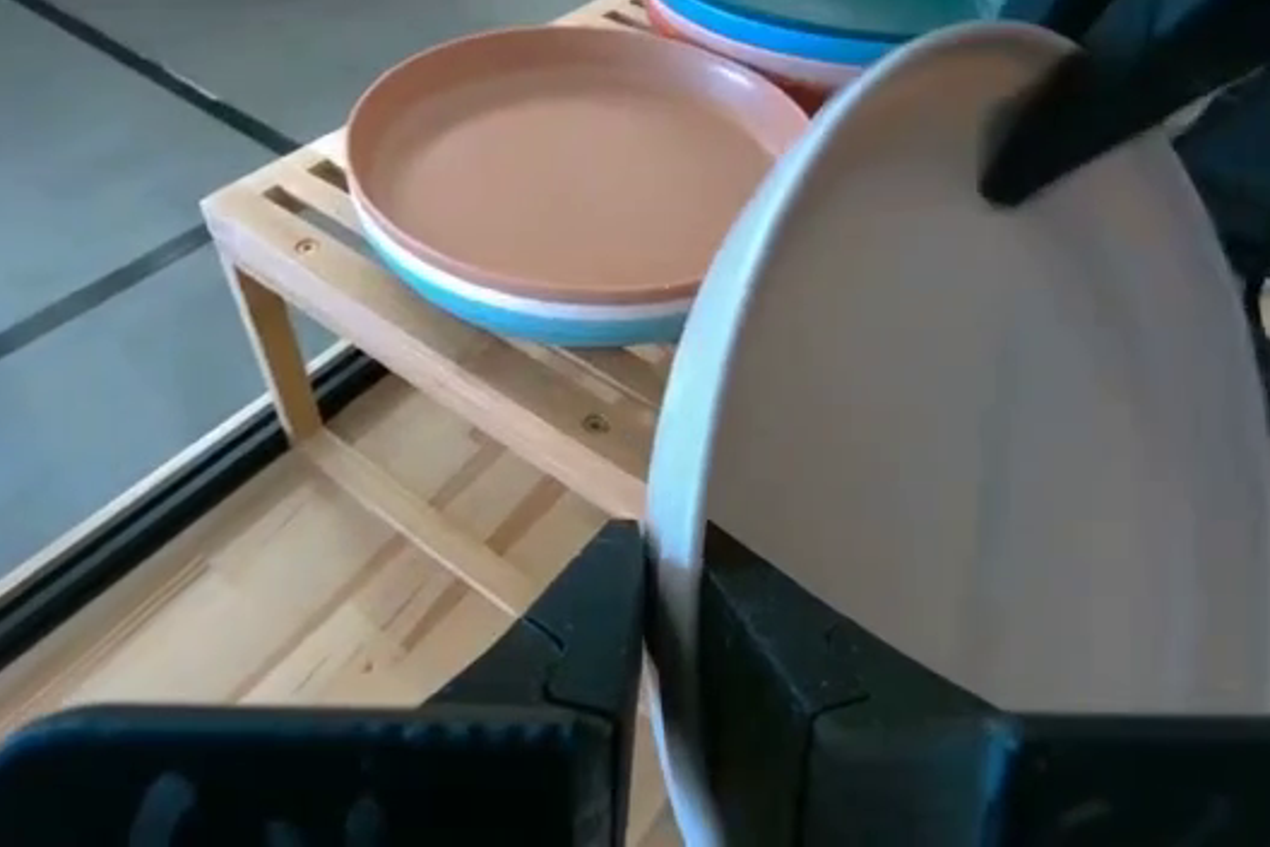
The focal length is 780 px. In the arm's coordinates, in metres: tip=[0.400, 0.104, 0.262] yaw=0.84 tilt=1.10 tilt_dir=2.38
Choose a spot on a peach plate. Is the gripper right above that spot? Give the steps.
Peach plate: at (571, 160)
Where the gripper would land: (668, 555)
Offset right in the image ≈ -0.017 m
Offset up in the image ≈ 0.238 m
Image right, in the arm's axes = (cos(yaw), sin(yaw)) = (cos(0.84), sin(0.84)) = (0.667, 0.745)
Image up, in the arm's axes = (-sin(yaw), cos(yaw)) = (-0.745, 0.667)
Move = offset right × image right + offset up × image up = -0.017 × (0.667, 0.745) + 0.238 × (-0.745, 0.667) = (-0.189, 0.146) m
Target = tip + move = (0.400, 0.104) + (-0.189, 0.146) = (0.211, 0.250) m
Length of the move = √((-0.189)² + 0.146²) = 0.239 m
Lined up (within 0.02 m)? 0.239 ≥ 0.02, so no
